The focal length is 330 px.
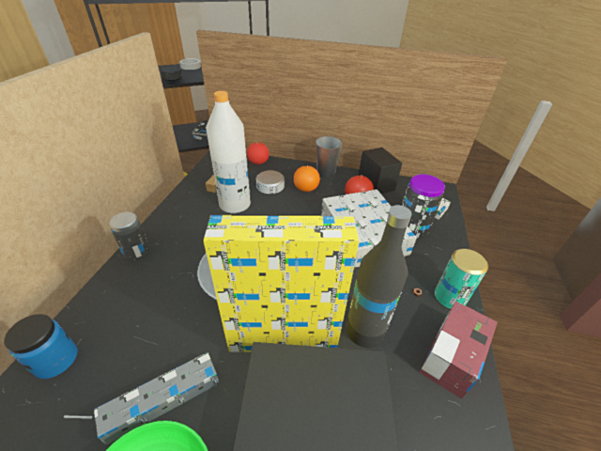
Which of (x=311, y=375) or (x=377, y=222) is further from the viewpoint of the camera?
(x=377, y=222)

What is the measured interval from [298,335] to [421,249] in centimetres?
41.8

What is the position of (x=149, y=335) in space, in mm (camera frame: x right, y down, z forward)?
(-288, 211, 626)

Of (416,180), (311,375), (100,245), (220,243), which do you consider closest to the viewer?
(220,243)

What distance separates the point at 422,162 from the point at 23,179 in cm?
106.3

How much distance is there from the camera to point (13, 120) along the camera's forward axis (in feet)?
2.149

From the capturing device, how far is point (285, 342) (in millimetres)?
589

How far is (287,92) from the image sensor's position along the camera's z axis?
1030 mm

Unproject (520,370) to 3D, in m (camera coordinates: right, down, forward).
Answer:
(0.981, 0.647, 1.458)

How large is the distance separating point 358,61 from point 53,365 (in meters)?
0.981

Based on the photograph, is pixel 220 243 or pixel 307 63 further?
pixel 307 63

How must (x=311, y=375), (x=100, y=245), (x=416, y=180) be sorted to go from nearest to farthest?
1. (x=311, y=375)
2. (x=416, y=180)
3. (x=100, y=245)

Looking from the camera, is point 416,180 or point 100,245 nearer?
point 416,180

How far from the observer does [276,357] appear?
0.528 metres

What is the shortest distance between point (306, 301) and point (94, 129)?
2.433 feet

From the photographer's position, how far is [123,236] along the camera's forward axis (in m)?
0.712

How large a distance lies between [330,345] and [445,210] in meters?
0.565

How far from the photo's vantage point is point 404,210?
1.485ft

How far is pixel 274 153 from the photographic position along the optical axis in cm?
118.4

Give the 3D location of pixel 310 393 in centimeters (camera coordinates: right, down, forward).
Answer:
(1.5, 25.0, 48.8)

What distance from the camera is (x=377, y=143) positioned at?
1.068m

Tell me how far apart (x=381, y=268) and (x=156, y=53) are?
244.9 cm

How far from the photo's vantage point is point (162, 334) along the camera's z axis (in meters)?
0.630
